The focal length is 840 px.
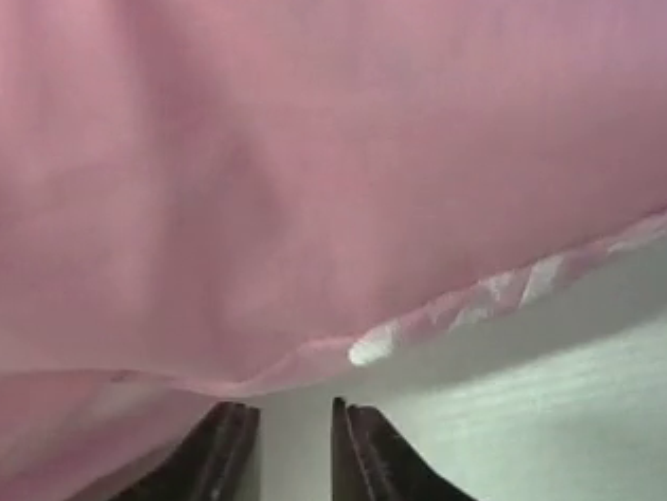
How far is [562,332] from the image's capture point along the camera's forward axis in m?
0.264

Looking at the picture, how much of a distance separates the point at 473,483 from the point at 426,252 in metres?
0.085

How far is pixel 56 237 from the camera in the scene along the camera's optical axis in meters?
0.236

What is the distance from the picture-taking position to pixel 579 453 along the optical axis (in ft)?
0.843

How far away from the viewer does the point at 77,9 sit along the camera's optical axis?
0.748 feet

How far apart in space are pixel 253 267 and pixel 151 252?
0.097 ft

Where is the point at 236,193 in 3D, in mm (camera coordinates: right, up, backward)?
(-28, 16, -240)

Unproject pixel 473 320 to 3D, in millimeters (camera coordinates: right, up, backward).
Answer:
(42, -21, -253)

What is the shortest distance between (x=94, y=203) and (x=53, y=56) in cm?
4.2

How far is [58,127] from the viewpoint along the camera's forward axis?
23.2 centimetres

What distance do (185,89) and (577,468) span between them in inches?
6.43

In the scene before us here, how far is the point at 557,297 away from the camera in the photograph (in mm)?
266

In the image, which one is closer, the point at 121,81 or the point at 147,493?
the point at 147,493

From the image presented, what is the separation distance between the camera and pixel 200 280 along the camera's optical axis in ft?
0.794

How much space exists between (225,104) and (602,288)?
0.419 ft

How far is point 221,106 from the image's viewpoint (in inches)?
9.30

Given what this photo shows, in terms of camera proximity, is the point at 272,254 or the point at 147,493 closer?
the point at 147,493

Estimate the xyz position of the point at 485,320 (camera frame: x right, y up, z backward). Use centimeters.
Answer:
(4.9, -2.3, -27.4)

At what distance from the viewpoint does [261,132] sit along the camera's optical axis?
237mm

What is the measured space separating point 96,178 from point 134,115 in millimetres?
21
